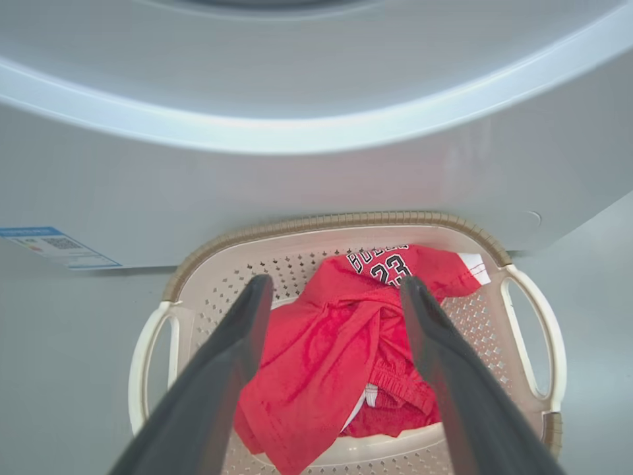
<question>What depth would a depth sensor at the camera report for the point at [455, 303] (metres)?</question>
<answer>Somewhere near 0.313 meters.</answer>
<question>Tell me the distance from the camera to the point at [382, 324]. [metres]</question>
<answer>Approximately 0.294 meters.</answer>
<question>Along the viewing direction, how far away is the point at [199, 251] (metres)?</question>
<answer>It's roughly 0.266 meters from the lens.</answer>
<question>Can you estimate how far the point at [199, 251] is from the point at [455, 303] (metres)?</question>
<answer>Approximately 0.247 meters.</answer>
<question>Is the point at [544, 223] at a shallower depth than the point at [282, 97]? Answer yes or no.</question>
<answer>No</answer>
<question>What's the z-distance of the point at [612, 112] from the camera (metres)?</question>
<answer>Roughly 0.179 meters.</answer>
